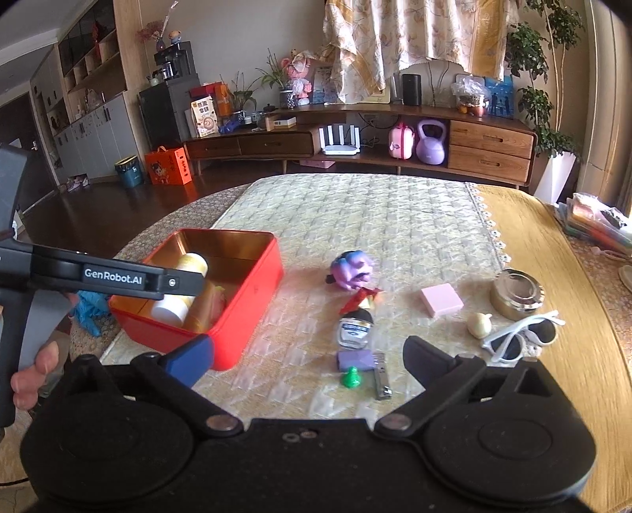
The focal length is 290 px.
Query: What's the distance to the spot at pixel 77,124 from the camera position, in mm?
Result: Roughly 2514 mm.
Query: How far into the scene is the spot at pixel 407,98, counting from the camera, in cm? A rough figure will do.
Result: About 153 cm from the camera.
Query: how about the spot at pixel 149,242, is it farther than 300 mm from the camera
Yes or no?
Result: Yes
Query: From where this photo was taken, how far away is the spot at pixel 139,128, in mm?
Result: Close to 2262 mm.
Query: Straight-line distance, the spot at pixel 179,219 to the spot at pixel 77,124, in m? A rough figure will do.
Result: ~3.72 m
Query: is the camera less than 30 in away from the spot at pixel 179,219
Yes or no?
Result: Yes
